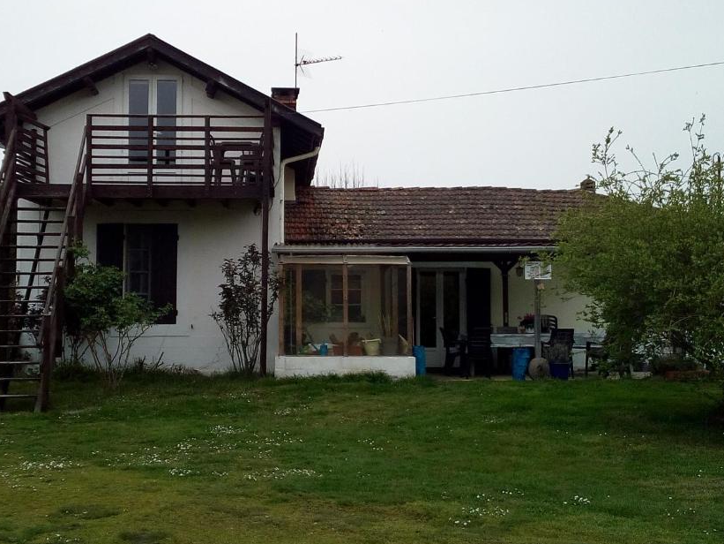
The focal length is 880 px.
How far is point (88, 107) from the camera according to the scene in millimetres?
15976

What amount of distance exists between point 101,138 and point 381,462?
8834 mm

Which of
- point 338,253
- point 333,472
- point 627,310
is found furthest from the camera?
point 338,253

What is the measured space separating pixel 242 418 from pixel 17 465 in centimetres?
349

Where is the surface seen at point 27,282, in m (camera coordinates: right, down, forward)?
(-6.05, 0.18, 15.71)

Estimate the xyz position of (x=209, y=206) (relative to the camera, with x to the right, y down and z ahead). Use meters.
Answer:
(-2.76, -1.19, 15.76)

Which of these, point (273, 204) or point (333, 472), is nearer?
point (333, 472)

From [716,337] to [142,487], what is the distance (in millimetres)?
6457

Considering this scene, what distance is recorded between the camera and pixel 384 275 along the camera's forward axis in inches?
597

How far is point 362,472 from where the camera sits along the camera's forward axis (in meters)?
8.43

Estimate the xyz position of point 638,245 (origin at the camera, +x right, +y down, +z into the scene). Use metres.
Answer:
(3.20, -0.30, 10.19)

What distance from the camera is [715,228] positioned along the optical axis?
9.90 meters

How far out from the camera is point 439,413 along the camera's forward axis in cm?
1187

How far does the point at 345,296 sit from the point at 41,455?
6561 millimetres

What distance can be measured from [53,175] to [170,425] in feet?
22.0

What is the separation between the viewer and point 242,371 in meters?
15.2

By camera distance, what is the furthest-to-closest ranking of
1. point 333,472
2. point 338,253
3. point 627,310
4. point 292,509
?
point 338,253 > point 627,310 > point 333,472 > point 292,509

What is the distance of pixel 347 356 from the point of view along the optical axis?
48.6ft

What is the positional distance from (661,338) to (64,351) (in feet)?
32.8

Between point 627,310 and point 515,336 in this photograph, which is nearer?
point 627,310

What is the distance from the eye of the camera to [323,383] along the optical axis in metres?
14.2

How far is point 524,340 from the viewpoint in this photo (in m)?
15.7

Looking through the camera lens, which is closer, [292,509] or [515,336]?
[292,509]
